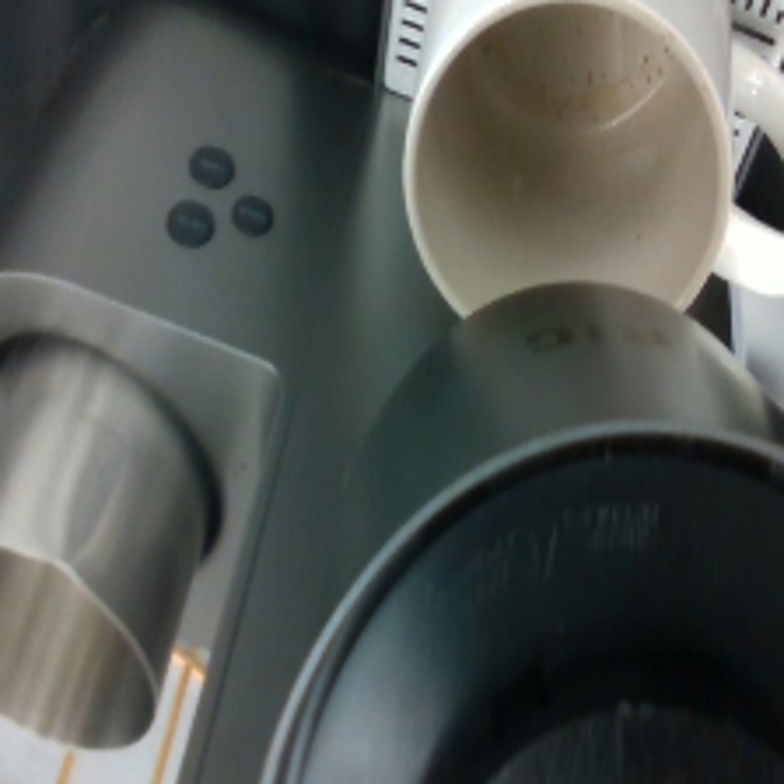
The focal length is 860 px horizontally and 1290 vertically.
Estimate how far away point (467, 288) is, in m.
0.289
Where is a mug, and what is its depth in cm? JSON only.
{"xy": [547, 141], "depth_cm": 33.2}
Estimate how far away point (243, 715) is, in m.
0.228
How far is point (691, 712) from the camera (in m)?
0.110
